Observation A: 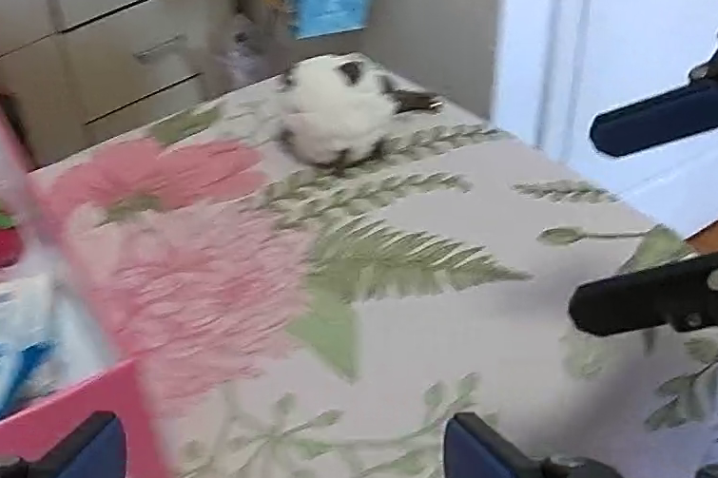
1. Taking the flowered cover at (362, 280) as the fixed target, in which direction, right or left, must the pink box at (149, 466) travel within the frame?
Right.
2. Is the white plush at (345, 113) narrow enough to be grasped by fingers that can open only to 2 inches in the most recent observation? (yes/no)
No.
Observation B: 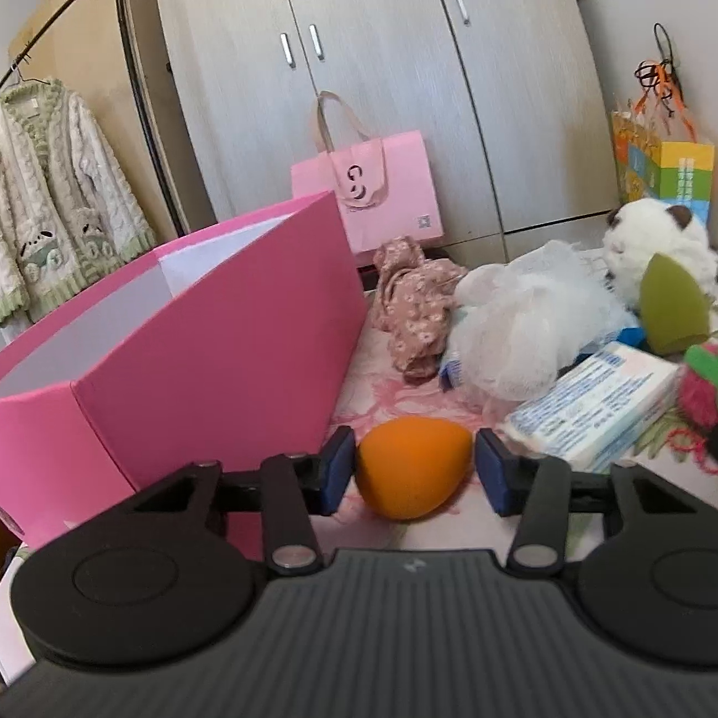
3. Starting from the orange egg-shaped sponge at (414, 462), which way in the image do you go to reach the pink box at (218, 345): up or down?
Up.
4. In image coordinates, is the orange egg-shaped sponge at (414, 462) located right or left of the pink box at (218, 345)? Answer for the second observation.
Right.
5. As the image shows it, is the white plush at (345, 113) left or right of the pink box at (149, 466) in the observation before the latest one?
Right.
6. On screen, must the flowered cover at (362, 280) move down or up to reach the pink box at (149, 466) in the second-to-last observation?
Down.
